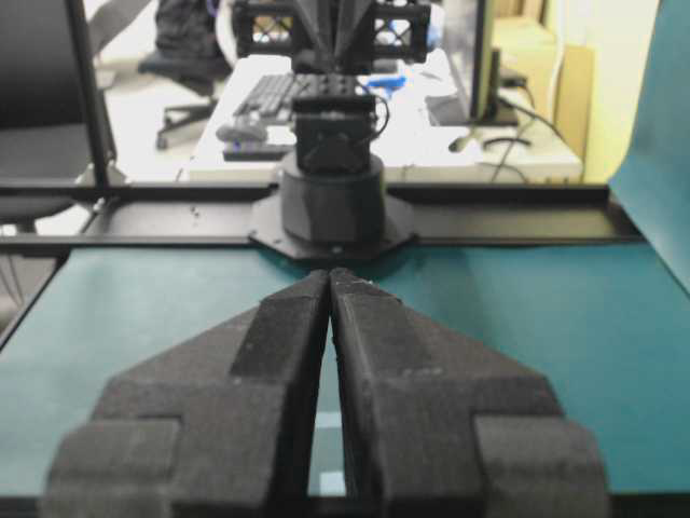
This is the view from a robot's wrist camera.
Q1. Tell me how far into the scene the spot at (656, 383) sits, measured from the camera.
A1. About 49.7 cm

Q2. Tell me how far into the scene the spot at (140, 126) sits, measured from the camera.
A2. About 318.4 cm

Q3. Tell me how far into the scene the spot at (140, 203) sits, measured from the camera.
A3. About 77.5 cm

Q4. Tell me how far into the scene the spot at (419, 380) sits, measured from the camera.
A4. About 8.9 cm

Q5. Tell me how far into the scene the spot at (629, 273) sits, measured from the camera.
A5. About 63.5 cm

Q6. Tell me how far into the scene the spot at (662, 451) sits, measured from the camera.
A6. About 44.1 cm

